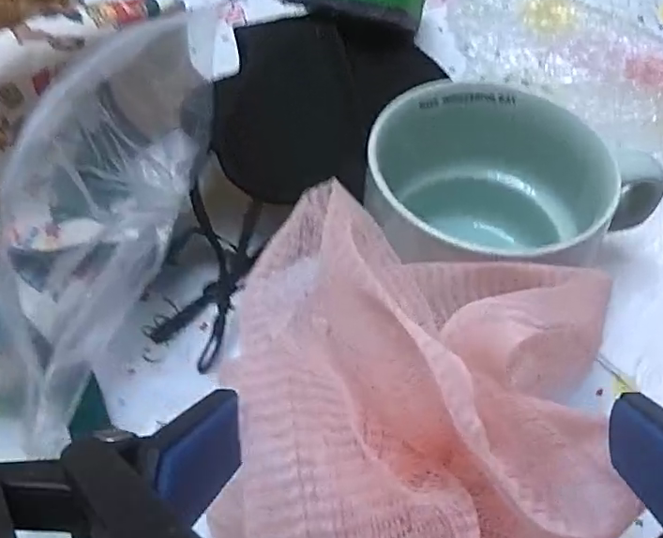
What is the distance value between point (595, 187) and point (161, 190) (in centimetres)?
15.6

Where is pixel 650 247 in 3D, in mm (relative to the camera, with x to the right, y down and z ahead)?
(143, -9, 292)

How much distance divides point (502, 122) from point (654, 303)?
0.102 meters

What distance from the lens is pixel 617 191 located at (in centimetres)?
21.6

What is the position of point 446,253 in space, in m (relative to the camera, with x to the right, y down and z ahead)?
(0.034, -0.004, 0.203)

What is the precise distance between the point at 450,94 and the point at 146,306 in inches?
5.61

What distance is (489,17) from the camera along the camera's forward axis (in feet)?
1.282

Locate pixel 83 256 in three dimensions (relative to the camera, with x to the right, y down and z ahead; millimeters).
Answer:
(-83, -4, 222)

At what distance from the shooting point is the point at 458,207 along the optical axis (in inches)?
11.15

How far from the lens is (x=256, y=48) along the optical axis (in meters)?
0.303

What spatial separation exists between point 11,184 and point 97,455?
0.347 feet

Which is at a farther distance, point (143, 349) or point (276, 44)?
point (276, 44)

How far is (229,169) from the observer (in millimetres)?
261

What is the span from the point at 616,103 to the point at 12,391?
12.70 inches

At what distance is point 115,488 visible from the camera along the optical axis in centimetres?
8.7

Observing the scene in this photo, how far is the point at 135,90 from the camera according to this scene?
0.216m

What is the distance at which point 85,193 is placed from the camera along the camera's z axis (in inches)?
8.59

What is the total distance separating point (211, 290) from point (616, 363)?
0.161m

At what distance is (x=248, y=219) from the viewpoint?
27.3 centimetres
